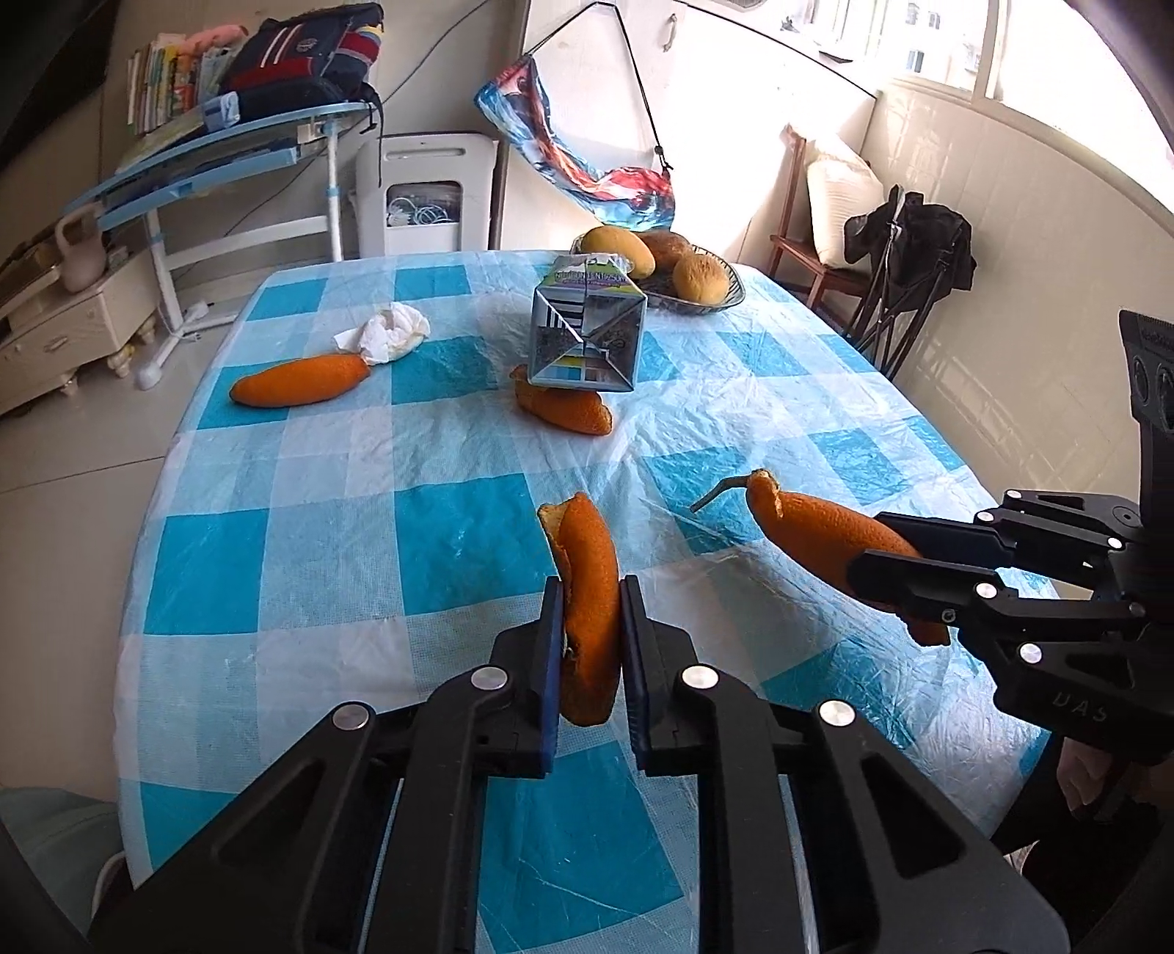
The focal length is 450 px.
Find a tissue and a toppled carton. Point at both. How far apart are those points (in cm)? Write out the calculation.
Tissue: at (397, 329), depth ~ 22.7 cm
Toppled carton: at (588, 310), depth ~ 16.7 cm
Difference in the image plane ~ 10.7 cm
Depth difference = 22.7 - 16.7 = 6.0 cm
Total distance = sqrt(difference in the image plane**2 + depth difference**2) = sqrt(10.7**2 + 6.0**2) = 12.3 cm
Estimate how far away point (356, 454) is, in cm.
17.9
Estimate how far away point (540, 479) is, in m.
0.187
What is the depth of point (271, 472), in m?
0.163
